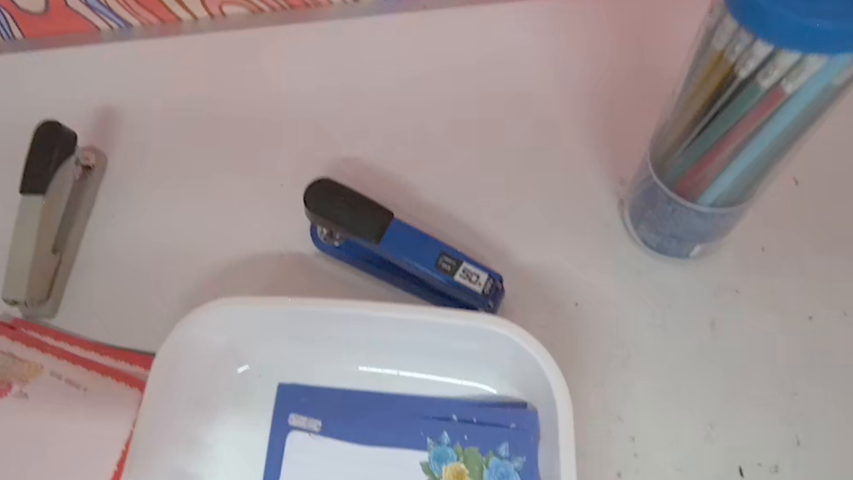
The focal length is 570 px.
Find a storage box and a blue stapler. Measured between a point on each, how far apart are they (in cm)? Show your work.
Storage box: at (349, 314), depth ≈ 35.7 cm
Blue stapler: at (400, 256), depth ≈ 39.1 cm
Offset across the image ≈ 4.9 cm
Depth offset = 39.1 - 35.7 = 3.4 cm
Total distance = sqrt(offset across the image^2 + depth offset^2) = sqrt(4.9^2 + 3.4^2) = 6.0 cm
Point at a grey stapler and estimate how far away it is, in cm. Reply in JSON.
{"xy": [51, 214], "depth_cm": 47.7}
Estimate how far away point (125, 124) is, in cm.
55.1
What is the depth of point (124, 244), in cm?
49.6
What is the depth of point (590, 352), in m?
0.380
